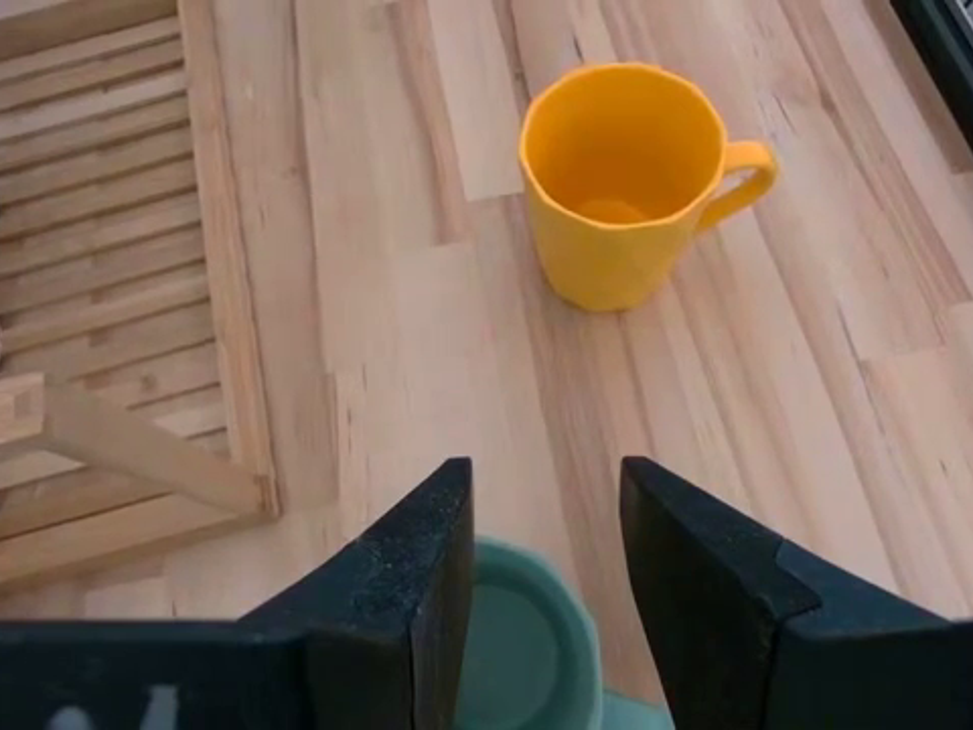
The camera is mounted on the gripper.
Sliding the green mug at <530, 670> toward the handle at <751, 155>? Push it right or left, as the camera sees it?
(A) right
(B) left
A

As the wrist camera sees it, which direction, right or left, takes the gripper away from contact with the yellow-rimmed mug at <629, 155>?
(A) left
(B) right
A

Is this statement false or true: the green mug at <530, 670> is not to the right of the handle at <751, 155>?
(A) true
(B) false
A

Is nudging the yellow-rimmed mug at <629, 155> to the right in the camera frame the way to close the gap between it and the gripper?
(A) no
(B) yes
A

